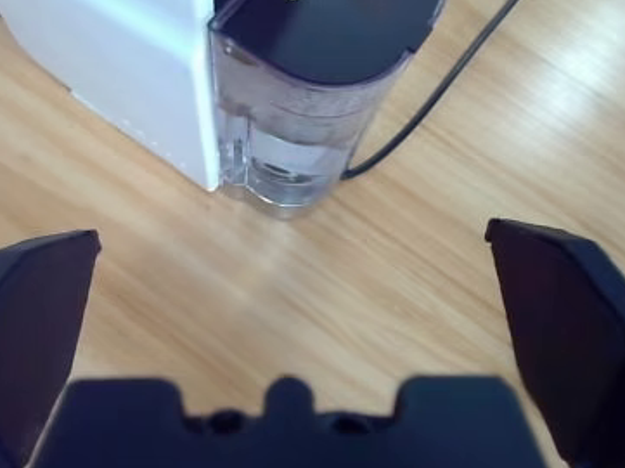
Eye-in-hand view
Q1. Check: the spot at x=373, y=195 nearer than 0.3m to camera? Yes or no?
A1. no

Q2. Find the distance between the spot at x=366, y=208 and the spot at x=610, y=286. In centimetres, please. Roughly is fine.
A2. 29cm

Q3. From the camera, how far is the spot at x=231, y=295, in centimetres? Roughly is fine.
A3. 34cm

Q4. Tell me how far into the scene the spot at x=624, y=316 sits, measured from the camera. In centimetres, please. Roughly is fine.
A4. 8cm

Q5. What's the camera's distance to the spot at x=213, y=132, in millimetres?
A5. 284mm

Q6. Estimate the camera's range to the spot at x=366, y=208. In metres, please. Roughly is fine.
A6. 0.37m

